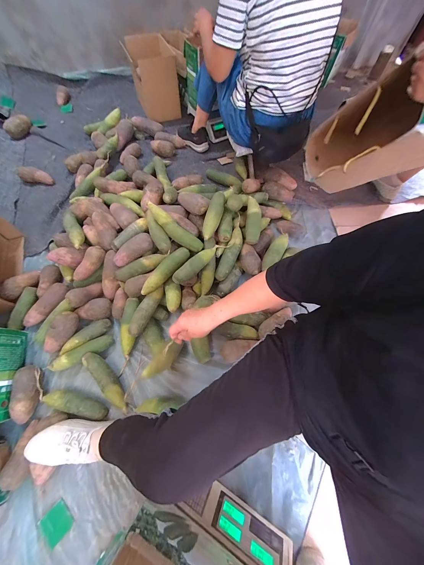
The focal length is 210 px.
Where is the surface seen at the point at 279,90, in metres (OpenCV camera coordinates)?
(0.233, -0.668, 0.743)

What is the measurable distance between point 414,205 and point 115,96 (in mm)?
2040

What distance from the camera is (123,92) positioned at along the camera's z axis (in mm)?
1589

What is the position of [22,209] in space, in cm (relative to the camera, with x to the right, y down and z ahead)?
(-88.8, -34.3, 100.1)

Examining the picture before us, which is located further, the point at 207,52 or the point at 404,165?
the point at 207,52

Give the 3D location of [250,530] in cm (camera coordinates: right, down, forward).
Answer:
(9.6, 61.2, 52.8)

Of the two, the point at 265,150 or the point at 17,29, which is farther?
the point at 17,29

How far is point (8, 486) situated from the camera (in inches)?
21.89

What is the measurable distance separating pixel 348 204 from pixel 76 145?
155.3 centimetres

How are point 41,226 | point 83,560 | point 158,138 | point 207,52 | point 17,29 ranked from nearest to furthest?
1. point 83,560
2. point 207,52
3. point 41,226
4. point 158,138
5. point 17,29

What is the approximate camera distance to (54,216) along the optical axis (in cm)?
100.1

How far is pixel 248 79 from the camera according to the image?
76.7 centimetres

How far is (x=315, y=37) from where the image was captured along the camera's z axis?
0.68m

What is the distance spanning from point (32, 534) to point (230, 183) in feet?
4.61

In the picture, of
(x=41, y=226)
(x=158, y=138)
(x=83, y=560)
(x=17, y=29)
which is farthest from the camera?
(x=17, y=29)

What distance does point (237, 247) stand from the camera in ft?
2.63

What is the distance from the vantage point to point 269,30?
64.9 cm

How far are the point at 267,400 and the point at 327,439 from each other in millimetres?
100

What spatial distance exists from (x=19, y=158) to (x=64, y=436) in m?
1.40

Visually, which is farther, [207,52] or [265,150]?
[265,150]

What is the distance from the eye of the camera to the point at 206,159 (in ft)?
4.02

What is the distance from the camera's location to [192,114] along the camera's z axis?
1370 millimetres

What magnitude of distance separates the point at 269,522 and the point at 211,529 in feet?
0.55
